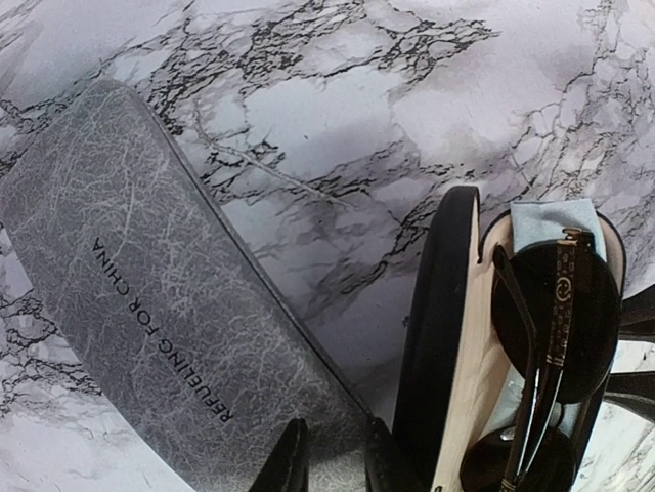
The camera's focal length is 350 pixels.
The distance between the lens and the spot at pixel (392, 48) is 12.8 cm.
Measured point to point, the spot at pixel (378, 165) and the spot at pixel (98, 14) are 15.1 cm apart.
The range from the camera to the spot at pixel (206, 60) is 11.9 cm.
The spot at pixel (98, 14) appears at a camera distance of 10.9 cm.
